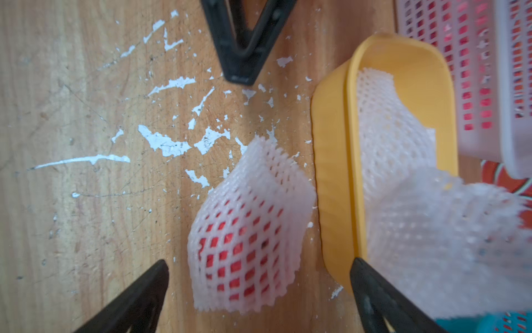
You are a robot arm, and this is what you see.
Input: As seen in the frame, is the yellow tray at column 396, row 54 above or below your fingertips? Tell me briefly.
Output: In the frame, the yellow tray at column 396, row 54 is above the fingertips.
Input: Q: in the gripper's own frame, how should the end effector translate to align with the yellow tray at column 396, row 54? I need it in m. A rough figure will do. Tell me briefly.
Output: 0.14 meters right and 0.09 meters up should do it.
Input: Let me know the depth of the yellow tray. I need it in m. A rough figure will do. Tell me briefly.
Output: It's roughly 0.19 meters from the lens.
